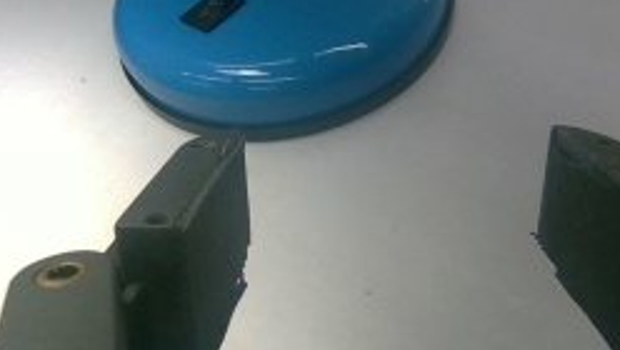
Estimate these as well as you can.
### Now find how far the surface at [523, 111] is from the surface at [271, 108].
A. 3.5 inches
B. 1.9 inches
A

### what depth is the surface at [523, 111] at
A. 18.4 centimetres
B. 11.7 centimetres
A

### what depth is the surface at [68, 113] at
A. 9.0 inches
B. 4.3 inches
A

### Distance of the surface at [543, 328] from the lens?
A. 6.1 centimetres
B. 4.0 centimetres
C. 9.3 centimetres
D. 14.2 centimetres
D

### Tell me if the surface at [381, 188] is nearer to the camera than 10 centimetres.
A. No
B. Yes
A

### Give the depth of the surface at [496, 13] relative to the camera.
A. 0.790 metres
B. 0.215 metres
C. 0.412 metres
B

